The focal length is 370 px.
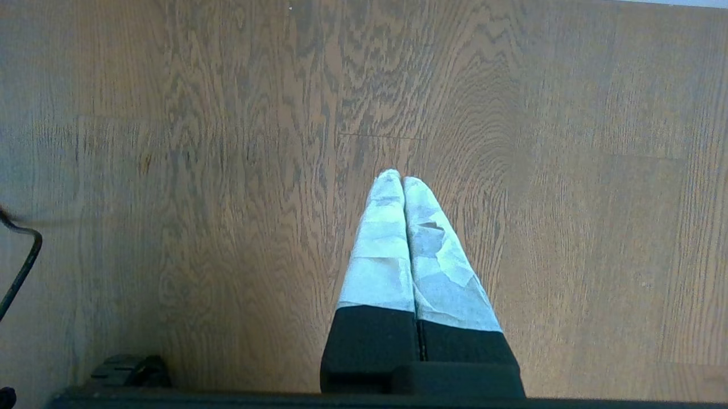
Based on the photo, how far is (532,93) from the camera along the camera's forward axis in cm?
55.3

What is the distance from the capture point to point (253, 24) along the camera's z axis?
0.537 meters

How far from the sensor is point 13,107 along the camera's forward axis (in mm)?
545

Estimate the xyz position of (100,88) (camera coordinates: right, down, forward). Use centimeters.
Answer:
(-40.2, -17.7, 54.4)

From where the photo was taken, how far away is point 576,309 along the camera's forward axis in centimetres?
59.7

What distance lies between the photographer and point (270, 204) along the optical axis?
566mm

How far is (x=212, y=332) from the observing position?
0.587 meters

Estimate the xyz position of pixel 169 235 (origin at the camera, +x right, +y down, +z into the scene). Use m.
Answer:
(-0.309, 0.046, 0.569)

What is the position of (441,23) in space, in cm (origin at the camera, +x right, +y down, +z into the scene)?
(10.9, -27.2, 53.9)

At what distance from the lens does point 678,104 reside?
560mm

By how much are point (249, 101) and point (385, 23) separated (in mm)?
234

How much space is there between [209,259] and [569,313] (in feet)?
1.932

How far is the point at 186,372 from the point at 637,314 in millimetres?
750

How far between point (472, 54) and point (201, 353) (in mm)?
635

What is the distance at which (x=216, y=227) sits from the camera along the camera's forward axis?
56.9 centimetres

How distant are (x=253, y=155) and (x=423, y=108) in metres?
0.268

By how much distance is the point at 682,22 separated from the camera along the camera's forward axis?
1.787ft

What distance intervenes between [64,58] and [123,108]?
0.362 ft
